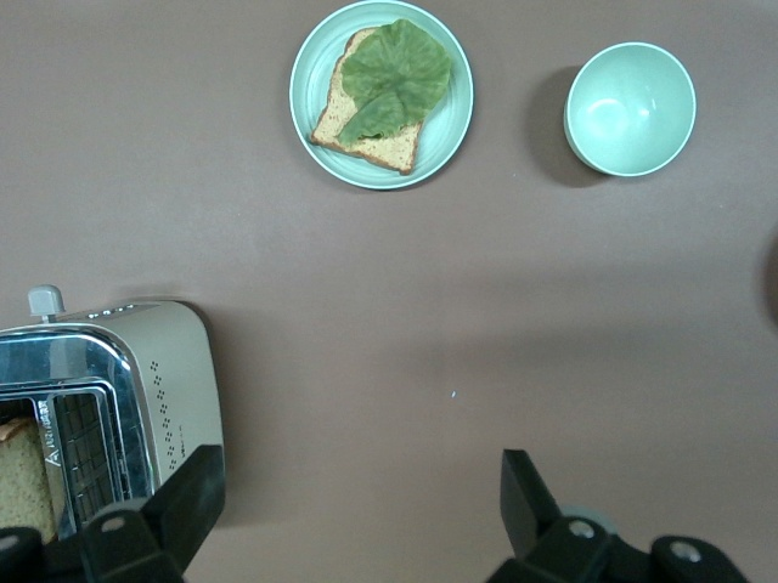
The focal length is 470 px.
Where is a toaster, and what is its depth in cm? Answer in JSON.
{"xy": [116, 413], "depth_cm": 38.6}
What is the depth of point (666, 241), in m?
0.553
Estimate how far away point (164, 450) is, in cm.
41.2
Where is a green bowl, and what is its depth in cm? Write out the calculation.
Pixel: (630, 109)
Edge pixels: (630, 43), (630, 176)
Size in pixels = 176 - 43 = 133 px
Actual size ≈ 13.4 cm
Distance from the camera = focal length * actual size / size in pixels = 470 * 13.4 / 133 = 47.4 cm
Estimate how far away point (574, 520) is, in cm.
11.0
